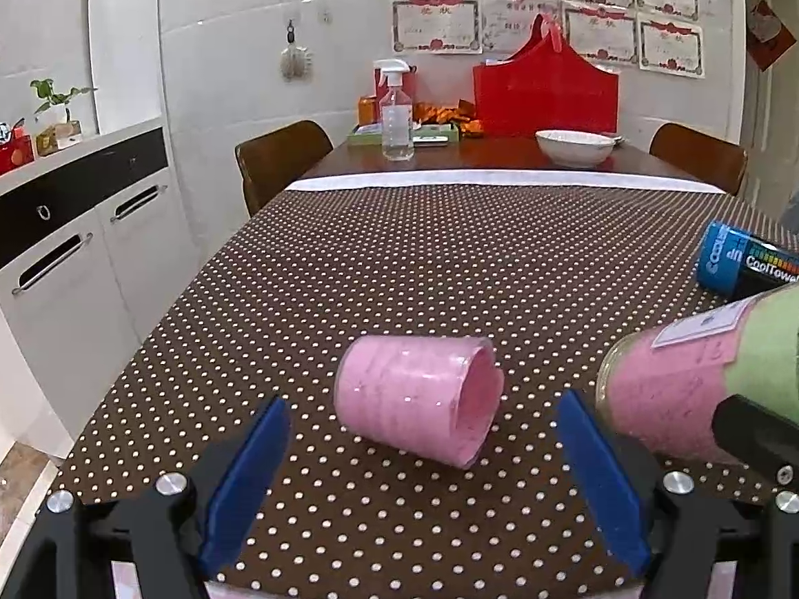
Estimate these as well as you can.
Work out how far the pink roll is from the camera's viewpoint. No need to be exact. Looks like 7 inches.
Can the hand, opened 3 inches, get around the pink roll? yes
